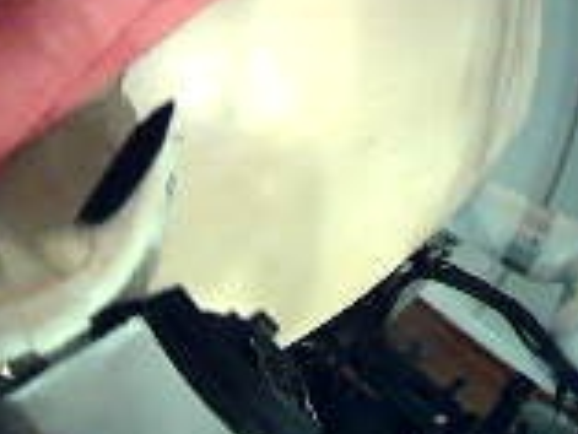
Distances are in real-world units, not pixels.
distance from the spot at pixel (237,196) to the spot at pixel (388,68):
85 millimeters.
the spot at pixel (237,196)/the spot at pixel (358,137) closer to camera:
The spot at pixel (237,196).
the spot at pixel (388,68) z-depth:
109 millimeters.
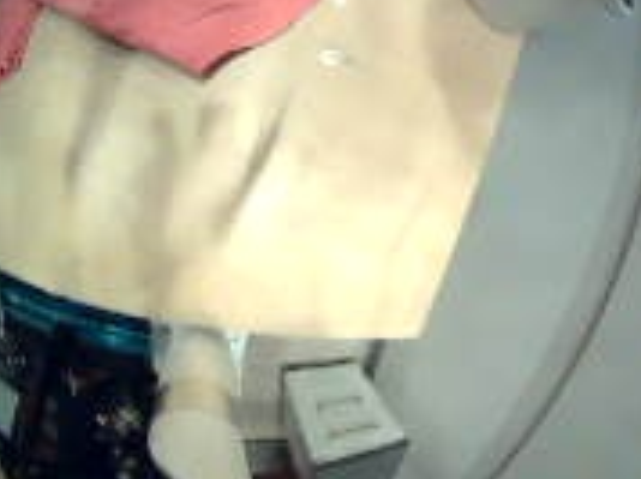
distance from the spot at pixel (178,149) to the spot at pixel (275,437):
1709 millimeters.
the spot at pixel (178,149)/the spot at pixel (275,437) closer to camera:
The spot at pixel (178,149).
the spot at pixel (405,171) z-depth:
336 millimeters.
